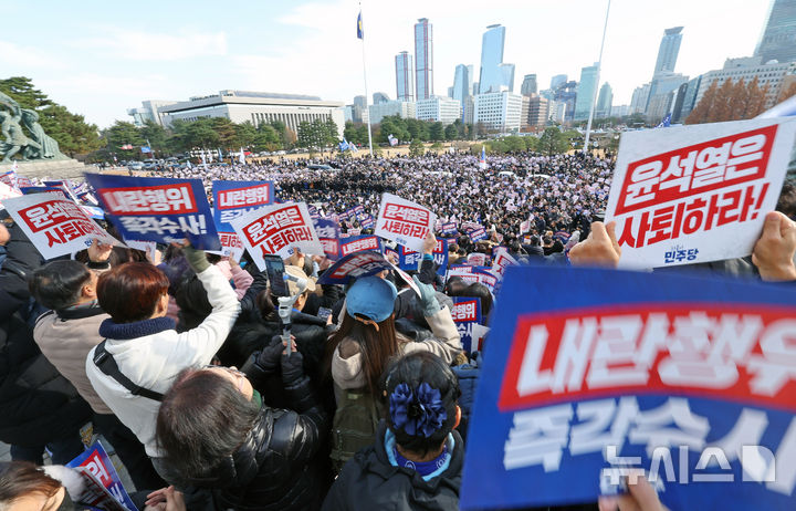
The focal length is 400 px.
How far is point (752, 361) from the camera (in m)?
0.929
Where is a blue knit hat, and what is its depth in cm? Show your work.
Pixel: (372, 298)
Opposite edges: (346, 299), (397, 295)
Size in the image = sqrt((397 - 346)^2 + (299 - 295)^2) = 51 px
Physical size ≈ 22.4 cm
Depth = focal length * physical size / size in the image = 400 * 22.4 / 51 = 175.7 cm
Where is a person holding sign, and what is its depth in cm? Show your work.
Pixel: (153, 341)
Opposite edges: (119, 418), (192, 248)
Size in the image = sqrt((192 - 119)^2 + (418 - 248)^2) = 185 px
Physical size ≈ 78.1 cm
Depth = focal length * physical size / size in the image = 400 * 78.1 / 185 = 168.9 cm
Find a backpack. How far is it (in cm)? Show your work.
Pixel: (353, 425)
Opposite edges: (335, 472), (366, 390)
Size in the image = sqrt((366 - 335)^2 + (472 - 390)^2) = 88 px
Physical size ≈ 40.7 cm
Depth = focal length * physical size / size in the image = 400 * 40.7 / 88 = 185.0 cm
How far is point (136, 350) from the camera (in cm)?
164.4
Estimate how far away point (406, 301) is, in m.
2.575
